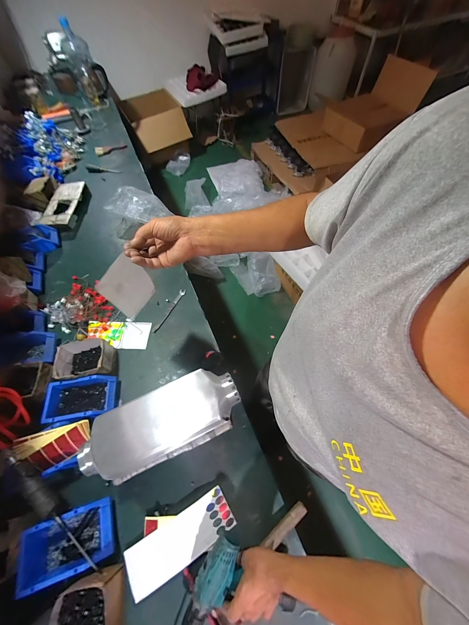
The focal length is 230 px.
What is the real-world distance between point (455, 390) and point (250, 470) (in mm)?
629

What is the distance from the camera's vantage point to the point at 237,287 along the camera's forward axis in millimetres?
1786

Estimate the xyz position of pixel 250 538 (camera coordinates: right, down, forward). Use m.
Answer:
(0.039, 0.551, 0.558)

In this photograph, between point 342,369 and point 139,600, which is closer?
point 342,369

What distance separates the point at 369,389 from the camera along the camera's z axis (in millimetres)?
196

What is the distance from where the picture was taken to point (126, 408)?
0.53m

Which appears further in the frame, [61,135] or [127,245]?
[61,135]

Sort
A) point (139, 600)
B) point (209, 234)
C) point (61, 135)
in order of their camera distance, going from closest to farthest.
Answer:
point (209, 234) < point (139, 600) < point (61, 135)

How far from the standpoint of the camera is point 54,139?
153.1 centimetres

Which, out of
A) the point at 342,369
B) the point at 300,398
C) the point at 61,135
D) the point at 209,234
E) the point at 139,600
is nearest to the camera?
the point at 342,369

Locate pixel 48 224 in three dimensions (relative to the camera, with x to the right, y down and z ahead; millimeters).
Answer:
(-896, -423, 1102)

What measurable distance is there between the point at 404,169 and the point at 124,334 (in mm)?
880

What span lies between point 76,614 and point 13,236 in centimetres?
131.8

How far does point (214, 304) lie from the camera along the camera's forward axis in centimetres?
169.8

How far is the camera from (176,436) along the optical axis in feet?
1.71

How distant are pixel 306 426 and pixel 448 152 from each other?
31.9 centimetres

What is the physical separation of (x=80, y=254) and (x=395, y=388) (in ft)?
4.22

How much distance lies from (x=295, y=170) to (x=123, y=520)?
103.08 inches

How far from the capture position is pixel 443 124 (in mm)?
158

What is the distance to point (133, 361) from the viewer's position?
0.81 metres

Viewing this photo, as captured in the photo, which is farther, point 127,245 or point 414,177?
point 127,245

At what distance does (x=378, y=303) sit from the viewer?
197 millimetres

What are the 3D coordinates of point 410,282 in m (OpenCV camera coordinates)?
(0.135, -0.023, 0.176)
